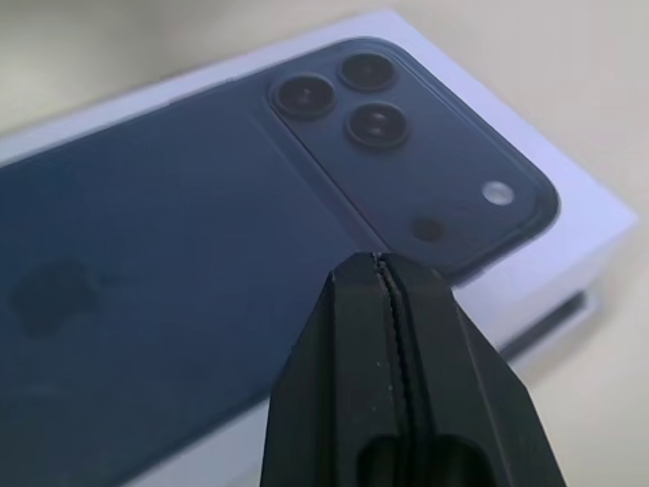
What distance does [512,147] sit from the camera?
0.447ft

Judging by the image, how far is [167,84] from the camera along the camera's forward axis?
0.14 metres

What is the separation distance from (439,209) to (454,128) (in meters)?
0.03

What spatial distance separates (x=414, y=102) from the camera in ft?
0.46

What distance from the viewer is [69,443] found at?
0.09 meters

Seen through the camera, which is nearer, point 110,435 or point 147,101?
point 110,435

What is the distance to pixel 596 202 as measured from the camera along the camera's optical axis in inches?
5.01

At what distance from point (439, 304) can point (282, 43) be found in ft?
0.32

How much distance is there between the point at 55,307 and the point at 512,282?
9.3 cm

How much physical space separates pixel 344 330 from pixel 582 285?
0.264ft

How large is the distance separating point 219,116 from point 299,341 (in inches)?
3.16

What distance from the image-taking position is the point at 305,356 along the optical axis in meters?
0.07

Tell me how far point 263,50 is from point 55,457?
0.386ft

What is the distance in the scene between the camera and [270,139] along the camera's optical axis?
0.439ft

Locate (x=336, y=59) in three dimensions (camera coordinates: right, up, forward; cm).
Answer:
(0.3, 5.1, 14.9)

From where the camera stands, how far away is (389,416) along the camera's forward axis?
6.0 centimetres

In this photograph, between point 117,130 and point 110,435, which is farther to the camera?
point 117,130

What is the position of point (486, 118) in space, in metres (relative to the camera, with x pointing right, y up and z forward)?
(0.043, 0.033, 0.143)

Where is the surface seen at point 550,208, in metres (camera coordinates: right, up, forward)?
(0.052, 0.008, 0.124)

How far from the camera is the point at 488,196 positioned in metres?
0.12
